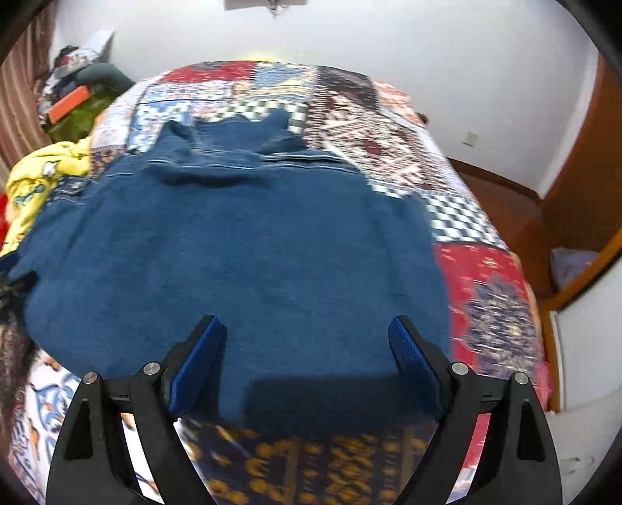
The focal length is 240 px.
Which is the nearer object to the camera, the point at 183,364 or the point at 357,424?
the point at 183,364

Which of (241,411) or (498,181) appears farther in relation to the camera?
(498,181)

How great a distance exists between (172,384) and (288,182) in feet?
0.50

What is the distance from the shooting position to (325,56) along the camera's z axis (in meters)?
0.89

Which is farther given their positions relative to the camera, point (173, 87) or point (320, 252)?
point (173, 87)

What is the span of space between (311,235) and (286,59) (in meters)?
1.26

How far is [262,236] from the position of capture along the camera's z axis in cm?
15.0

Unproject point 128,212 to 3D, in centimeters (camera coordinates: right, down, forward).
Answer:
(-13.1, -3.3, 14.3)

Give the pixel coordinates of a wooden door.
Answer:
(575, 175)

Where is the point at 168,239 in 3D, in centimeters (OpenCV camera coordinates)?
(-8.9, -1.2, 14.0)

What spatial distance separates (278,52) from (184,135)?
3.673ft

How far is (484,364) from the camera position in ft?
0.42

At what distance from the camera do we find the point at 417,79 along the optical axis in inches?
34.96

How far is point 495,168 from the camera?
3.866 feet

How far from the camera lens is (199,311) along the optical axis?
4.67 inches

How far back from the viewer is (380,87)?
18.42 inches

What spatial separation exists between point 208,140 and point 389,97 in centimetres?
45.7

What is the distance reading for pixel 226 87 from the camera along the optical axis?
1.294ft
